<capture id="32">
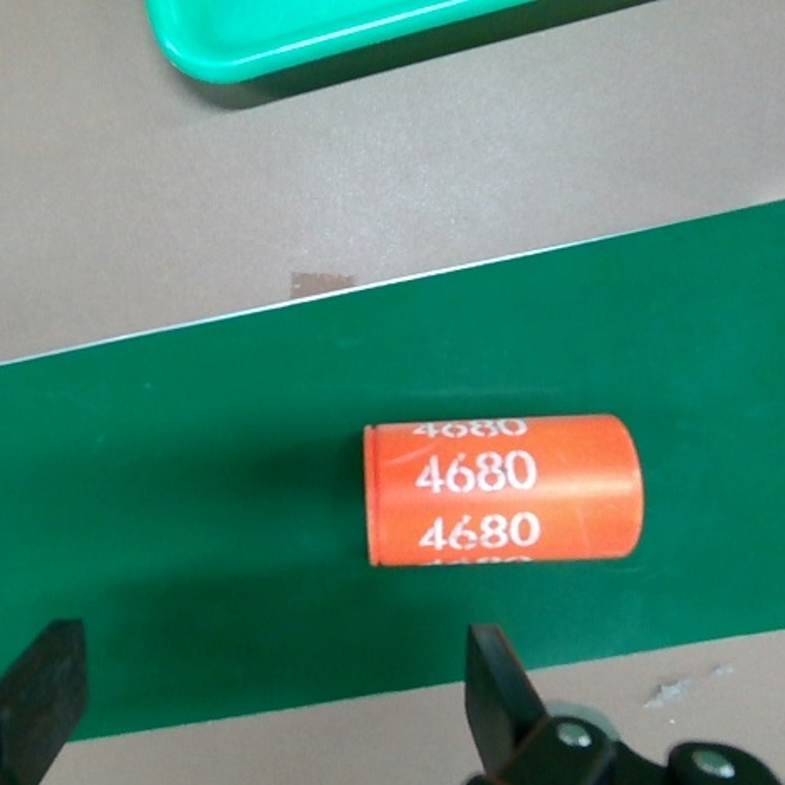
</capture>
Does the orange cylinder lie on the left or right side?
right
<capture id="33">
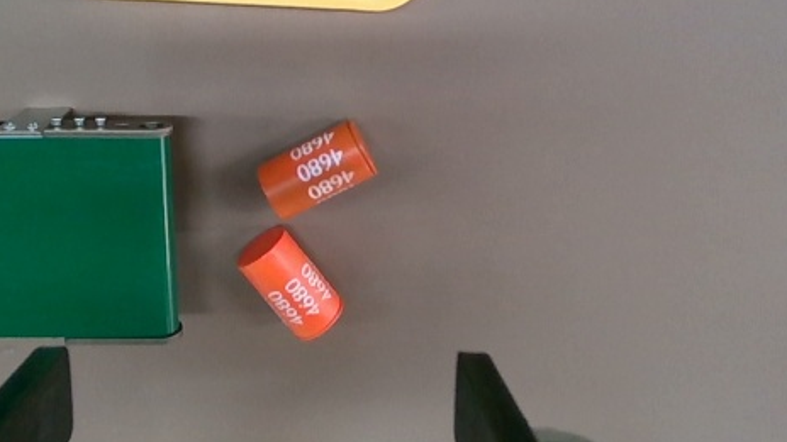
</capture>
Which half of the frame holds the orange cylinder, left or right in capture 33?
left
